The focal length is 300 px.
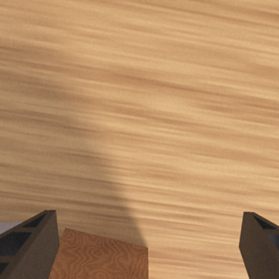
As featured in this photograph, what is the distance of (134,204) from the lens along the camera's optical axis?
0.21 m

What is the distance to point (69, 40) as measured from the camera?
17.8cm

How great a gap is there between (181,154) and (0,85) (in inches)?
4.72

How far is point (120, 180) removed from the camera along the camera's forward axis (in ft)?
0.67

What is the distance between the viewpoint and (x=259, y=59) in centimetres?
17.9

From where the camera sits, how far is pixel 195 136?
0.637ft

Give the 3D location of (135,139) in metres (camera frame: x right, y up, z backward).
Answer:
(-0.003, 0.000, -0.196)

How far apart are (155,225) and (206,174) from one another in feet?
0.17

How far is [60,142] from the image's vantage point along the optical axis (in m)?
0.20

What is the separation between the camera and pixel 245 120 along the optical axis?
190mm

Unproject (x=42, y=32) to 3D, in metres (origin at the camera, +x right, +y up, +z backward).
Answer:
(-0.056, 0.062, -0.177)

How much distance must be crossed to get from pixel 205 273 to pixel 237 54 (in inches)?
6.33

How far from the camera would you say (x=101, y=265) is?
7.50 inches

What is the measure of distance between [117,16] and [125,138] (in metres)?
0.07

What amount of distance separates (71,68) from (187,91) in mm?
72

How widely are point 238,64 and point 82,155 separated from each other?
0.11 meters

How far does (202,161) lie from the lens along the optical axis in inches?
7.85

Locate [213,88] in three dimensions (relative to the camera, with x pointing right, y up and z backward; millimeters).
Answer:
(46, 32, -185)
